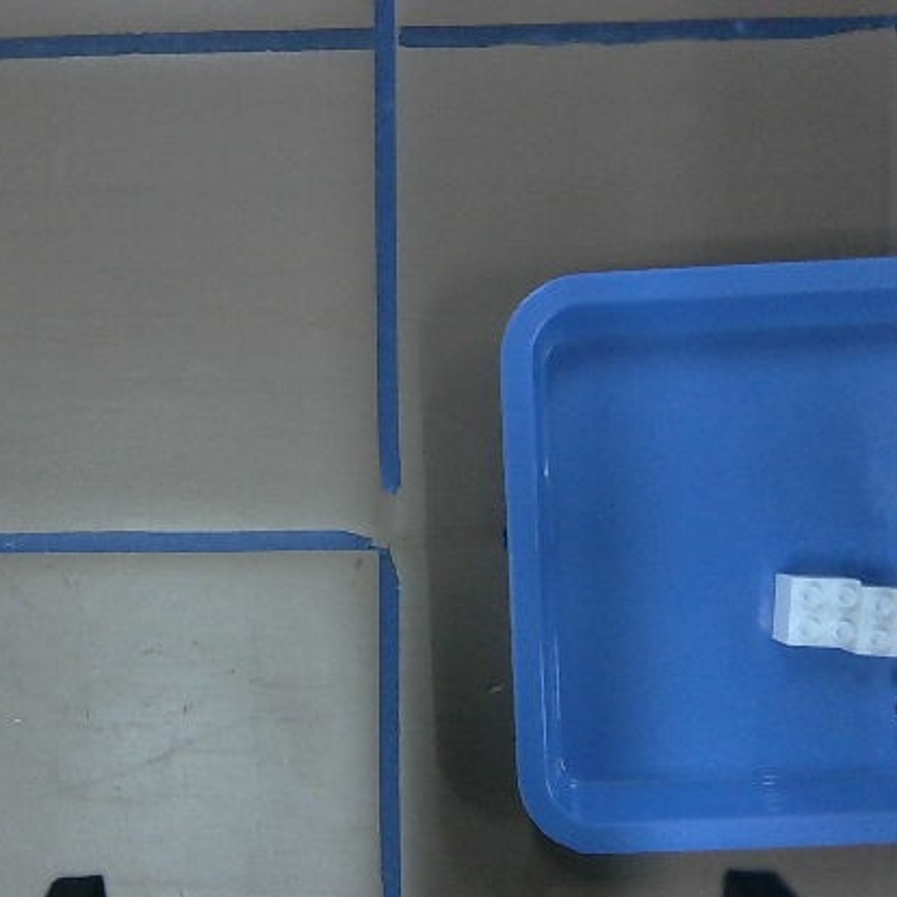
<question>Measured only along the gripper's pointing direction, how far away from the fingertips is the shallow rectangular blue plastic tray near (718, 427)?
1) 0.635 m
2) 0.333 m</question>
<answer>2)</answer>
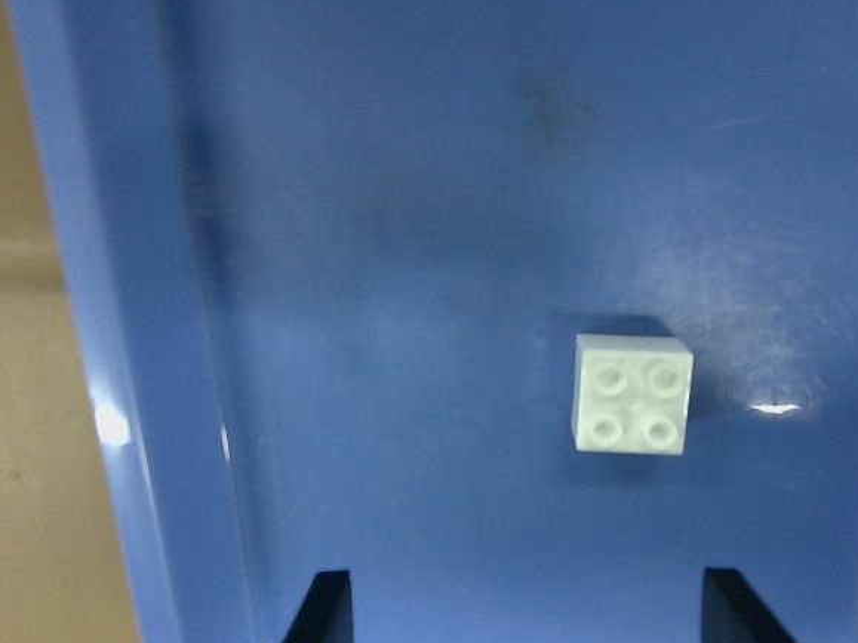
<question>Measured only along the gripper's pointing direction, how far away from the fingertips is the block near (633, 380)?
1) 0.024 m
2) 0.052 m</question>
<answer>2)</answer>
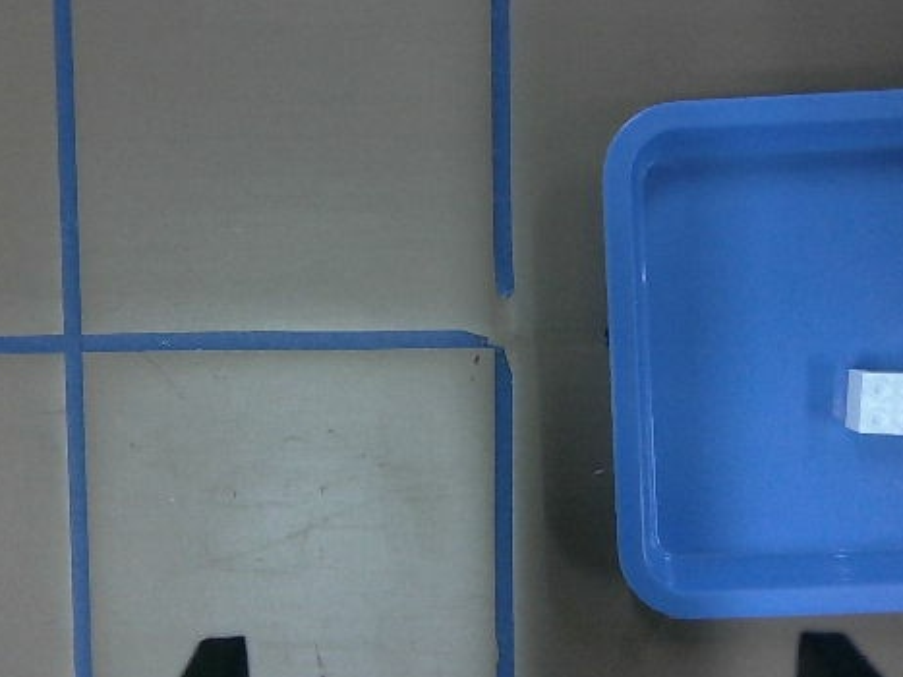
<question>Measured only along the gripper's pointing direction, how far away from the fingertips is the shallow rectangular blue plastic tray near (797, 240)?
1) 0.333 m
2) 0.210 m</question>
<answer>1)</answer>
